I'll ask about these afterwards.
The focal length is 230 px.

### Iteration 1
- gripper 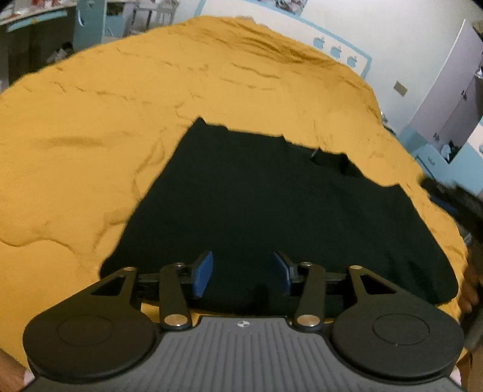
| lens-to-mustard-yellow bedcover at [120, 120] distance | 0.311 m |

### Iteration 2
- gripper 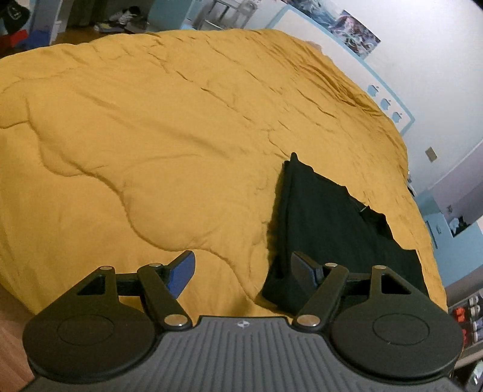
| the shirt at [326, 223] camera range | 0.360 m |
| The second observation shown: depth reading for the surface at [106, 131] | 0.231 m |
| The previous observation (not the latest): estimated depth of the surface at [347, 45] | 1.481 m |
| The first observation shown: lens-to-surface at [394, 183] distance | 0.569 m |
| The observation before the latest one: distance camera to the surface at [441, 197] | 0.239 m |
